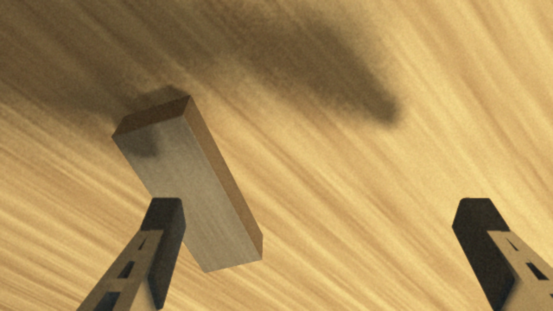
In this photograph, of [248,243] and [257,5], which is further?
[248,243]

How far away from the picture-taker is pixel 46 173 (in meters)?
0.15

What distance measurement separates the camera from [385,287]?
0.20 meters

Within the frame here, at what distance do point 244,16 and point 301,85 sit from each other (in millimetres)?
29

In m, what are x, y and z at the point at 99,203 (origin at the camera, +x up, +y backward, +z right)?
(-0.020, -0.164, -0.072)

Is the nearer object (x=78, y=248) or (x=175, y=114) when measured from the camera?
(x=175, y=114)

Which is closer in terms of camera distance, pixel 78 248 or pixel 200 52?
pixel 200 52

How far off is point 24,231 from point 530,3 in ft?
0.68

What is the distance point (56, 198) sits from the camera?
0.531 feet

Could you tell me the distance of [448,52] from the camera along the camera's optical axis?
127mm

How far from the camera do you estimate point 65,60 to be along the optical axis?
129mm

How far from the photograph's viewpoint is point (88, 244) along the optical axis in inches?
6.99

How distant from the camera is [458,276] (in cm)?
19.0

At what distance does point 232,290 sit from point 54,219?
0.09 metres

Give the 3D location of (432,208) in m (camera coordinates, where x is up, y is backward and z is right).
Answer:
(-0.022, -0.166, 0.065)

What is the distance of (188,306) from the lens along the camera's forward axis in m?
0.20

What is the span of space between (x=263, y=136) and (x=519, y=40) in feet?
0.29
